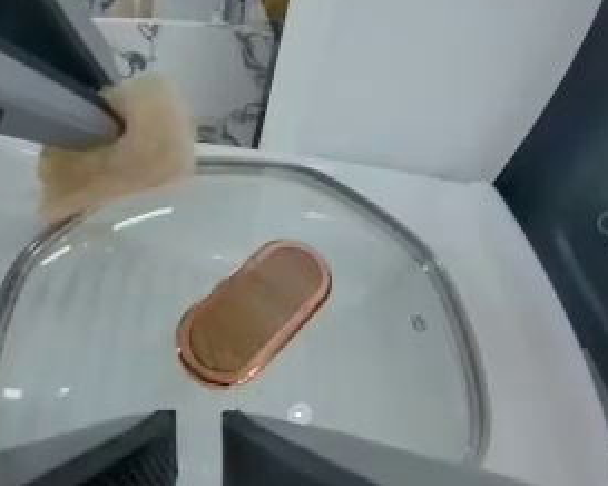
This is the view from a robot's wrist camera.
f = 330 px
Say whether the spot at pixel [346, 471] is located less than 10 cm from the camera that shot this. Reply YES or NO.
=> YES.
